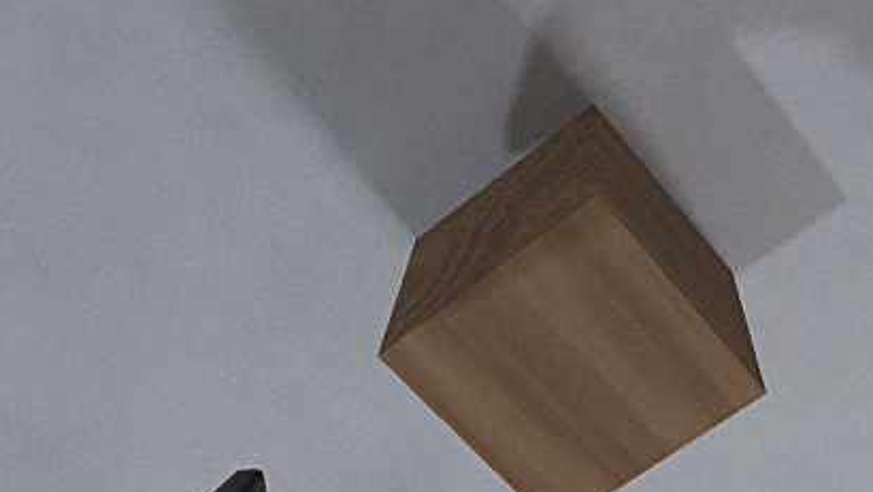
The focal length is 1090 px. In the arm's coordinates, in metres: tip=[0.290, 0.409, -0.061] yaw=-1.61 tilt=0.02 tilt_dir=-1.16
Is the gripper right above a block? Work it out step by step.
Block: pixel (571, 322)
Where the gripper would land: (596, 380)
Offset right in the picture: about -0.003 m
Offset up in the picture: about 0.009 m
Picture right, in the arm's axes = (cos(yaw), sin(yaw)) = (cos(-1.61), sin(-1.61)) = (-0.039, -0.999)
Picture up, in the arm's axes = (-sin(yaw), cos(yaw)) = (0.999, -0.039)
Move = offset right * picture right + offset up * picture up = -0.003 * (-0.039, -0.999) + 0.009 * (0.999, -0.039) = (0.009, 0.003) m
Target = tip + move = (0.290, 0.409) + (0.009, 0.003) = (0.299, 0.412) m
Distance to move = sqrt(0.009^2 + 0.003^2) = 0.009 m
Lined up (within 0.02 m)? 0.009 < 0.02, so yes
